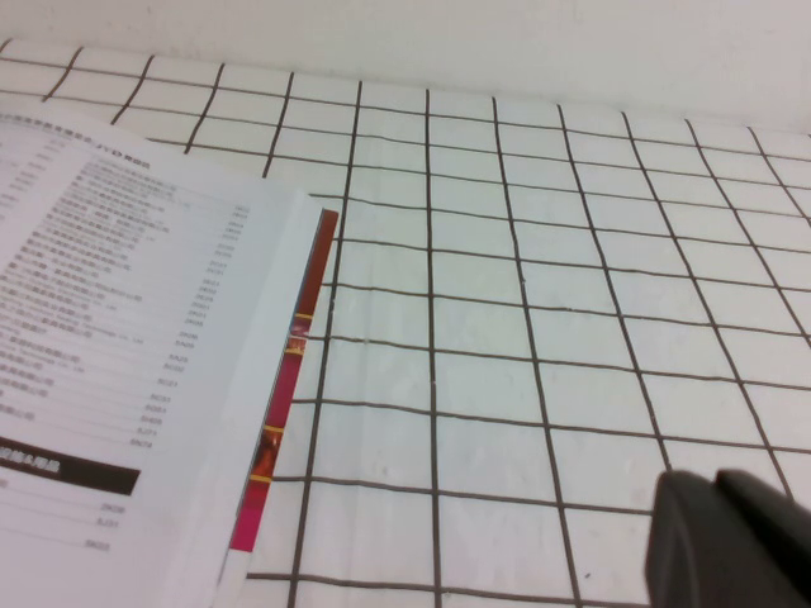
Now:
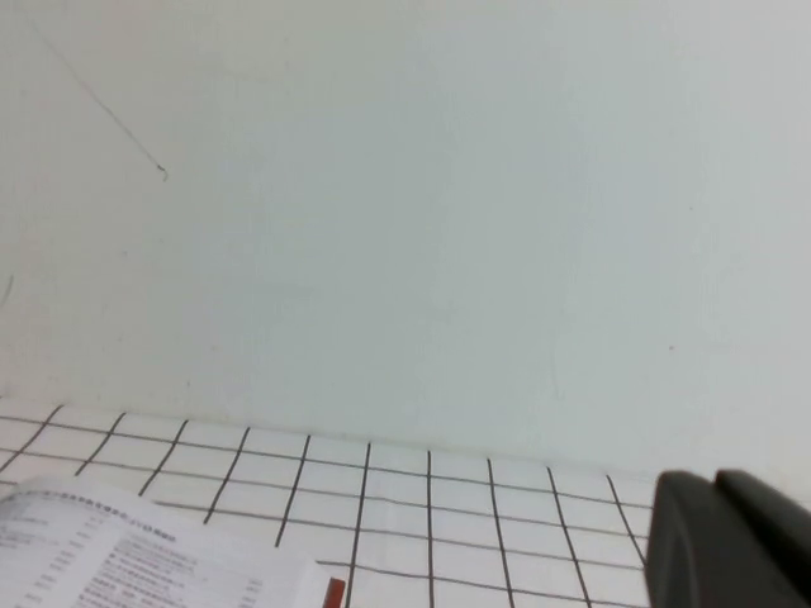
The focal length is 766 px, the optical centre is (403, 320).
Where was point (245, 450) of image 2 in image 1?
[221, 86]
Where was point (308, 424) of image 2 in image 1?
[290, 60]
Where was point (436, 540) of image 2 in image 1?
[435, 175]
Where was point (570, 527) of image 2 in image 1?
[578, 162]
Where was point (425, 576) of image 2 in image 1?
[422, 208]
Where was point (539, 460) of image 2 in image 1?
[549, 98]
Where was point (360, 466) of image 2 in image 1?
[351, 104]
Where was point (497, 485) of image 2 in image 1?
[501, 123]
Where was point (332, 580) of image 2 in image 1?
[324, 211]
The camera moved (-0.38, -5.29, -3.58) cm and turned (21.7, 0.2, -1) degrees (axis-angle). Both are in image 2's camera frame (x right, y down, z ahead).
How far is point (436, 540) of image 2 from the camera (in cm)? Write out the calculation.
Match in image 1: (435, 175)
Lens distortion: small
With the camera's turn undone = (435, 175) rotated by (-21.7, -0.2, 1) degrees = (432, 469)
Disparity in y = 469 − 540 = -71 px
Pixels from centre = 469 − 320 = 149 px
Depth = (focal length × move down − pixels from centre × move ahead) ÷ disparity = (766 × (-5.29) − 149 × (-3.58)) ÷ (-71) = (-4052.14 − (-533.42)) ÷ (-71) = -3518.72 ÷ (-71) = 49.6 cm
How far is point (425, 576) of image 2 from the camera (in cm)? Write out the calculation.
Match in image 1: (422, 208)
Lens distortion: small
With the camera's turn undone = (422, 208) rotated by (-21.7, -0.2, 1) degrees = (419, 503)
Disparity in y = 503 − 576 = -73 px
Pixels from centre = 503 − 320 = 183 px
Depth = (focal length × move down − pixels from centre × move ahead) ÷ disparity = (766 × (-5.29) − 183 × (-3.58)) ÷ (-73) = (-4052.14 − (-655.14)) ÷ (-73) = -3397 ÷ (-73) = 46.5 cm
